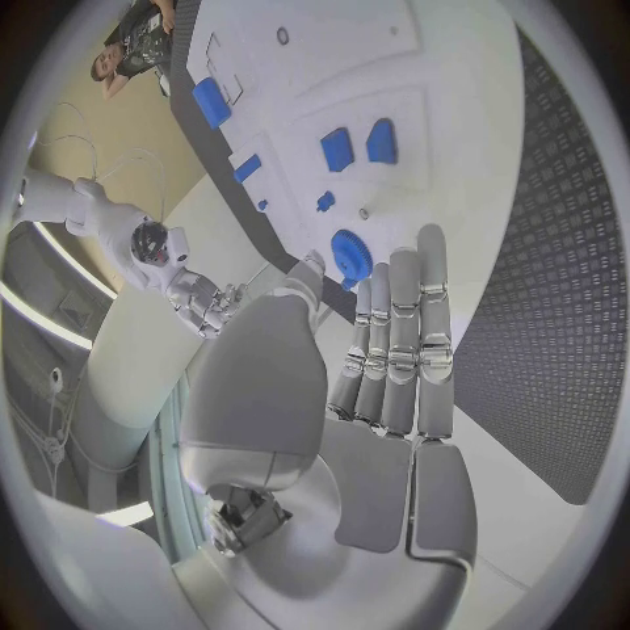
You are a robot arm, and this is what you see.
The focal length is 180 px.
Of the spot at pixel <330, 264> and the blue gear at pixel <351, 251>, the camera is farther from the spot at pixel <330, 264>.
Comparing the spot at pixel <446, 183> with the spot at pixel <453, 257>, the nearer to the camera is the spot at pixel <446, 183>.
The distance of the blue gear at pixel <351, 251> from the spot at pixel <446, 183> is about 11.6 centimeters.
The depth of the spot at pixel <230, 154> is 28.9 centimeters.
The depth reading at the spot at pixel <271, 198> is 25.4 centimeters.
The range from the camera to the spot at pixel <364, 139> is 9.5 centimeters.
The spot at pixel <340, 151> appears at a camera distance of 10.3 centimeters.
